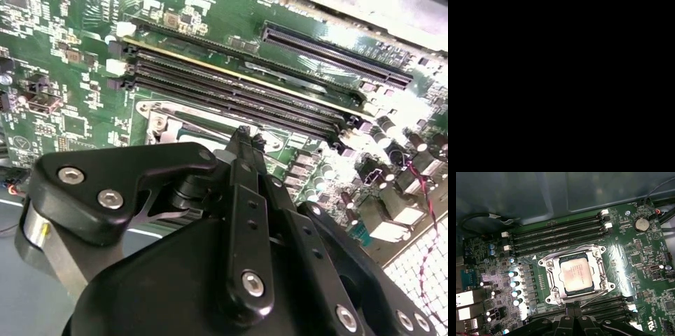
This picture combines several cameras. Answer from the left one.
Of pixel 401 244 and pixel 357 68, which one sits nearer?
pixel 357 68

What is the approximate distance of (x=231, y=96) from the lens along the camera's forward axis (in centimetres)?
17.2

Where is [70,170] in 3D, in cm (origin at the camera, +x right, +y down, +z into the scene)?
(-4.0, 0.1, 7.3)

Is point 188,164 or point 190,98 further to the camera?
point 190,98

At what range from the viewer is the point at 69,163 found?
7.5 centimetres

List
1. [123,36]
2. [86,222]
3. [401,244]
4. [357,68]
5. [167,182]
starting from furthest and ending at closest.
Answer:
[401,244] > [357,68] > [123,36] > [167,182] > [86,222]

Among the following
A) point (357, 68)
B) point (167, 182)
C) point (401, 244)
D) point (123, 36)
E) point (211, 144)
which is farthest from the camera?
point (401, 244)

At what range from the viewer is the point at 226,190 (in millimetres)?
103

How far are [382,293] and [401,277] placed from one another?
15.4 cm

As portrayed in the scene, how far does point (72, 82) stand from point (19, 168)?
97 mm

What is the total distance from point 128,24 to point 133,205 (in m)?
0.106

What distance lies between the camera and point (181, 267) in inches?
2.64

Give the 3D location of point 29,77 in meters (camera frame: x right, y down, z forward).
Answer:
(-0.117, -0.054, 0.166)

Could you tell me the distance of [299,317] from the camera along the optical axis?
6.7 centimetres

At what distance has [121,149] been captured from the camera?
9.0 cm

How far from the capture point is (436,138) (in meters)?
0.186

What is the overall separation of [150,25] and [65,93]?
0.077m

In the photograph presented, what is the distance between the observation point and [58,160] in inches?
2.91

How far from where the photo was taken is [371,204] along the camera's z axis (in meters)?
0.217

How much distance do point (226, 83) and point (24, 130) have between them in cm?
15.0

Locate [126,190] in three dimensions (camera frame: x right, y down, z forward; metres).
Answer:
(-0.026, 0.007, 0.076)

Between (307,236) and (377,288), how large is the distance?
0.087 ft

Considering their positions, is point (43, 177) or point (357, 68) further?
point (357, 68)
